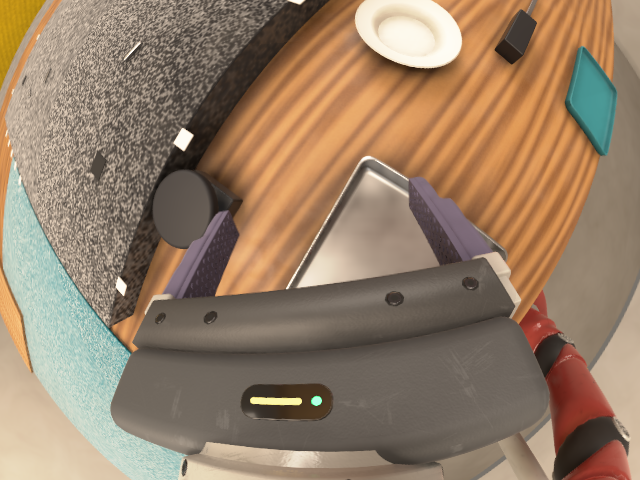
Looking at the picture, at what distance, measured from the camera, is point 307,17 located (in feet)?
0.649

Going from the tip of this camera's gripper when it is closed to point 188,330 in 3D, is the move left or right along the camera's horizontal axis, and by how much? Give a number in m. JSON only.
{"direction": "left", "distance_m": 0.036}

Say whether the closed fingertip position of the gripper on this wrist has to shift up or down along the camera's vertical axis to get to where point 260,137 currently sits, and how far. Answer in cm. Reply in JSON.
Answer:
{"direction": "up", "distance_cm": 8.0}

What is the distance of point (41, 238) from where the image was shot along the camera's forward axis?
0.286 meters

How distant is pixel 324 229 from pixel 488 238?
0.475 ft

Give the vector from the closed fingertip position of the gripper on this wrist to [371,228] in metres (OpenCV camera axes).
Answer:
(0.048, 0.009, 0.074)

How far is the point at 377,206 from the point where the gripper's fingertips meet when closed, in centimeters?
8.9

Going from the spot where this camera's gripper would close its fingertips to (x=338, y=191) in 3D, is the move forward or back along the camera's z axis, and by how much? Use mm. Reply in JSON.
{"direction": "forward", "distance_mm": 75}

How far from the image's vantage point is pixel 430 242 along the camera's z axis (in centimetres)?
11.5

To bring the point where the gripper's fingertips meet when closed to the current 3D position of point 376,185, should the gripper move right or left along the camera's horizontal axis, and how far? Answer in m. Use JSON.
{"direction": "right", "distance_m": 0.052}

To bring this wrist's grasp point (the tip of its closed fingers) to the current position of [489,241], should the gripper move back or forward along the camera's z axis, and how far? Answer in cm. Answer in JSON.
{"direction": "forward", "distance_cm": 3.8}

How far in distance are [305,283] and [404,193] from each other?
0.125m

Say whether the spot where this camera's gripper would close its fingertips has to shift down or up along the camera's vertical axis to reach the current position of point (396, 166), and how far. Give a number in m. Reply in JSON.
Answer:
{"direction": "up", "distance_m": 0.048}

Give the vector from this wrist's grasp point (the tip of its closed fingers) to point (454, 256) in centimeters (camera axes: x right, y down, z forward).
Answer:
(5.2, 2.6, -6.5)

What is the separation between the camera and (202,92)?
0.583 ft

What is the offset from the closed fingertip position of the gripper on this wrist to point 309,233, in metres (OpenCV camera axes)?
(-0.009, 0.014, 0.083)

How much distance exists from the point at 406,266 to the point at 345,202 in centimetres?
8.2

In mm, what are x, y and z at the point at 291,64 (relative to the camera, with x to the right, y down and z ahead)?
(-29, -179, 214)

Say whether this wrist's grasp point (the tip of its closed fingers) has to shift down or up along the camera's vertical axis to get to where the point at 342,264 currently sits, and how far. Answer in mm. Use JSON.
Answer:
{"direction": "down", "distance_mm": 42}

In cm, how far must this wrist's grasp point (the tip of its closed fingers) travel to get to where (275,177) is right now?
9.8
